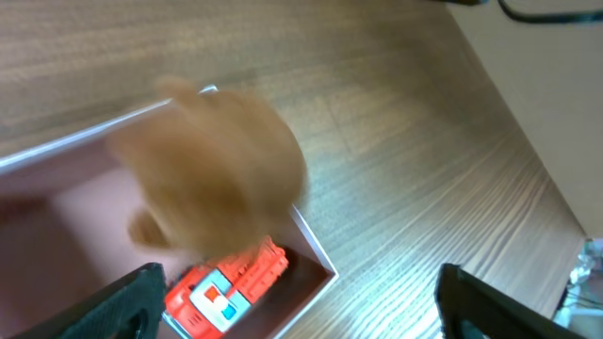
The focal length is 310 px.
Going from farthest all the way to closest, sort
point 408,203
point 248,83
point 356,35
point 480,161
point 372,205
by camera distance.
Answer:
point 480,161 > point 356,35 > point 408,203 > point 372,205 > point 248,83

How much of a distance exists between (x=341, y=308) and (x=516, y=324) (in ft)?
1.02

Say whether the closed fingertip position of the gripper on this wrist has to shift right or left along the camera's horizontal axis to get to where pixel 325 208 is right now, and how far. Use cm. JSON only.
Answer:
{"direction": "right", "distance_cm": 2.9}

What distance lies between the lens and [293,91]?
0.41m

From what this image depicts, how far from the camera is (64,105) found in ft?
0.92

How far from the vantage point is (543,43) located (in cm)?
60.7

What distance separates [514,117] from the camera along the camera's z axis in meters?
0.69

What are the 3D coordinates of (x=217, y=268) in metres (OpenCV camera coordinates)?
(-0.065, 0.075, 0.234)

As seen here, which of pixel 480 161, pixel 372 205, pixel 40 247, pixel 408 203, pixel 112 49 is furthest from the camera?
pixel 480 161

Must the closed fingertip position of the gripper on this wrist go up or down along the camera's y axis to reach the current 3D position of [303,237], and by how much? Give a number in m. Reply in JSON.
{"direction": "down", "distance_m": 0.024}

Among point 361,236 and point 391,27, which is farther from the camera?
point 391,27

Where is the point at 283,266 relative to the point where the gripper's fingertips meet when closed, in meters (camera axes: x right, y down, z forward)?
(-0.015, 0.046, 0.159)

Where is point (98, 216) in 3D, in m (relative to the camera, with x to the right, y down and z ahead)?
(-0.180, 0.040, 0.267)

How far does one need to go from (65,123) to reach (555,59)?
2.661 ft

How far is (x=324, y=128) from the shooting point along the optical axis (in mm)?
417

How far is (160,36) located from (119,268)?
25.4 cm

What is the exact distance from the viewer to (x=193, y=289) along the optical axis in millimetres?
230

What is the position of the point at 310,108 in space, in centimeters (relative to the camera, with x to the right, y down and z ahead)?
(1.1, -8.4, 41.6)

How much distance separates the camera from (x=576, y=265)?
607mm

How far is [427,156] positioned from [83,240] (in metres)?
0.47

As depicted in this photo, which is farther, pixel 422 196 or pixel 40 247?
pixel 422 196

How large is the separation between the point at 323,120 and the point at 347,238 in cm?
16.2

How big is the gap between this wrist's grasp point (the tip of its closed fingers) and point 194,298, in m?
0.16

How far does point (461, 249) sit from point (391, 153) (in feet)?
0.60

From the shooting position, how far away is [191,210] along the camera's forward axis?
0.18 m

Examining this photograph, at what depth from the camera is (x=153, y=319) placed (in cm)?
8.8
